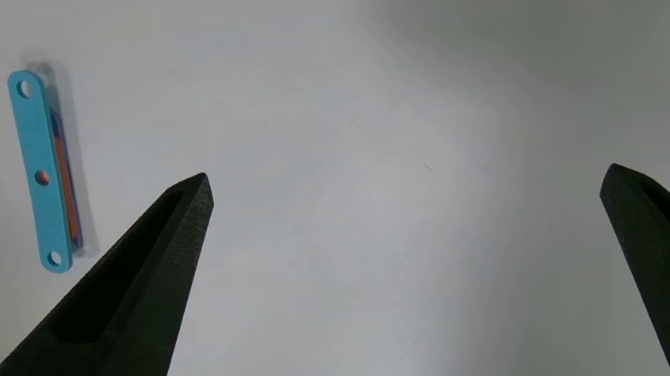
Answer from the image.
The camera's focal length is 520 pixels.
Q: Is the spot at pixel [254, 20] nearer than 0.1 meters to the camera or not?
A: No.
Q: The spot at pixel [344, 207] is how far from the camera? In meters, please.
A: About 0.276 meters.
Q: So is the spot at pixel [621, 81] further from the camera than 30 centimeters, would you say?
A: No.
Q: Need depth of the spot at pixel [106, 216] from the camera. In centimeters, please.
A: About 31.5 centimeters.
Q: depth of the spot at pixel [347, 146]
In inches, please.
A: About 10.5 inches.
